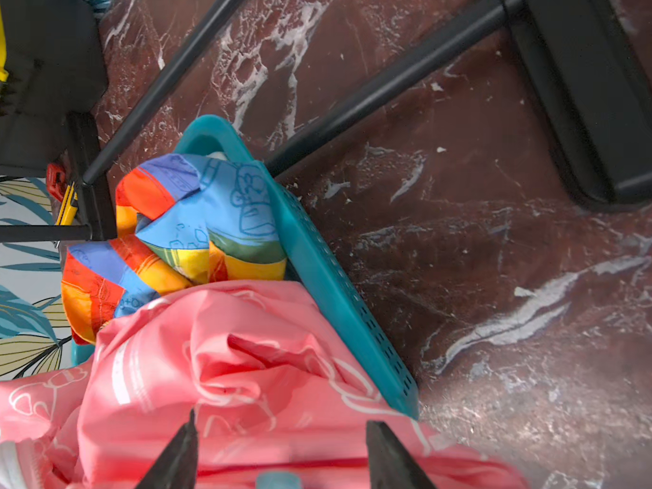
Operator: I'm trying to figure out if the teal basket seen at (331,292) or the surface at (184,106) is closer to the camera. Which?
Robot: the teal basket seen at (331,292)
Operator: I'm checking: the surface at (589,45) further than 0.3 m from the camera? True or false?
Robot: false
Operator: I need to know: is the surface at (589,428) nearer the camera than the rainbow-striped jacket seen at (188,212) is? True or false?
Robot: false
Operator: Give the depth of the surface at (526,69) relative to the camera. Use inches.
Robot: approximately 7.7 in
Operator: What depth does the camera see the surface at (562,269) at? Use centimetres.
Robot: approximately 20.9 cm
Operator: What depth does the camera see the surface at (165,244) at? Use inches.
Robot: approximately 7.3 in
